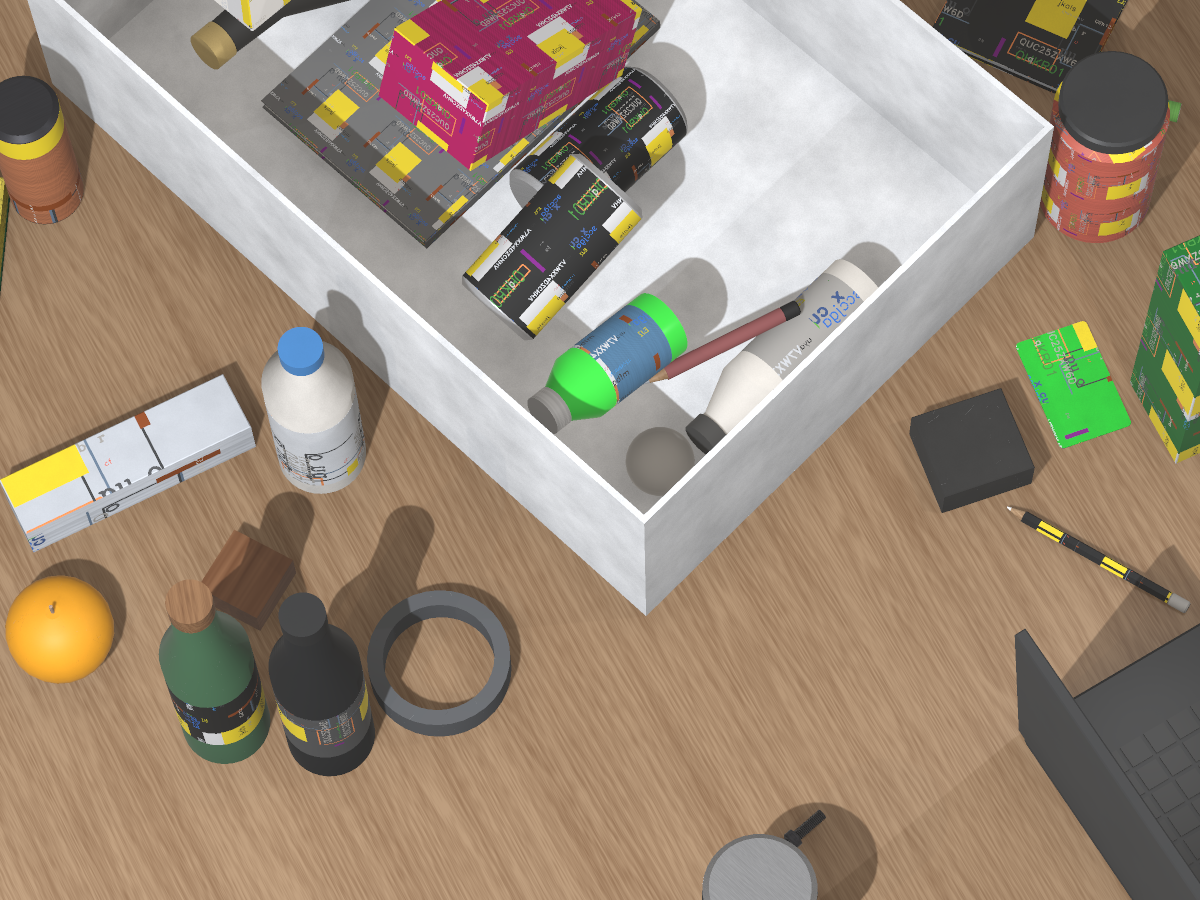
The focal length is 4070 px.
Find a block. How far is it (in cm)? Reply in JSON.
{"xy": [248, 579], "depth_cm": 278.7}
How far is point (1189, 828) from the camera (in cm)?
271.8
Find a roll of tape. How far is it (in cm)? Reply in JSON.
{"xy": [436, 609], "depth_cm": 278.6}
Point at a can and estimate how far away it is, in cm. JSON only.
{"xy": [609, 134], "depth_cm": 286.7}
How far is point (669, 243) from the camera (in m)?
2.90
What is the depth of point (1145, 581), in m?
2.79
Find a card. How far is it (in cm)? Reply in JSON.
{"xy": [1073, 384], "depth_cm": 285.9}
